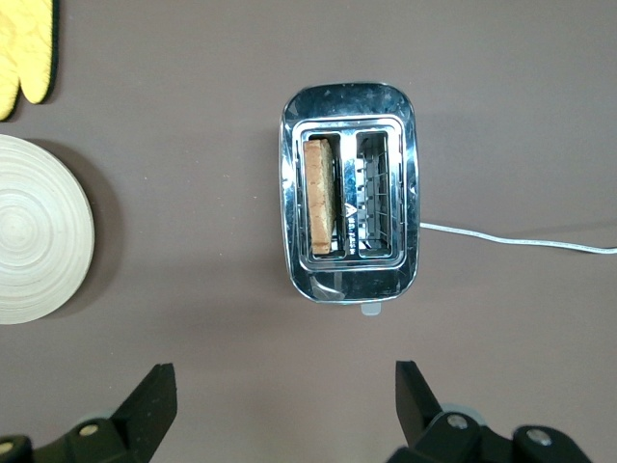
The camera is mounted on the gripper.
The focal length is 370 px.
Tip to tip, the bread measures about 12.7 cm.
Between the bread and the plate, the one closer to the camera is the bread.
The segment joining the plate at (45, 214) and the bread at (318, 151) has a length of 46.7 cm.
